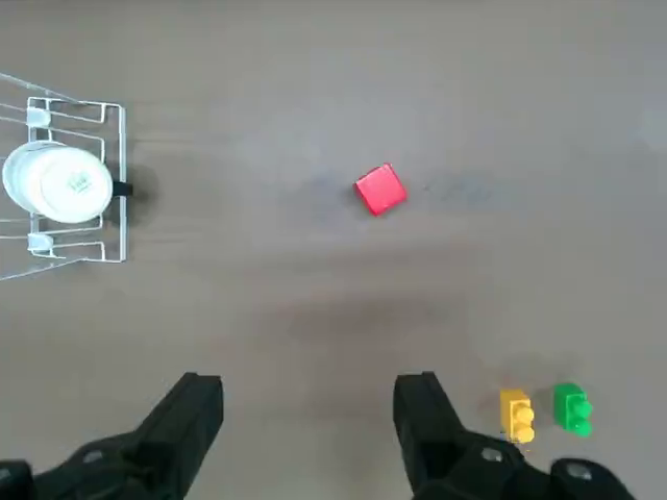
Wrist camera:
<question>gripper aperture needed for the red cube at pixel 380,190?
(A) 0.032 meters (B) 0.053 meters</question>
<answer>B</answer>
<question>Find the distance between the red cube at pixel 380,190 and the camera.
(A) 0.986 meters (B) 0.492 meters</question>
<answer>B</answer>
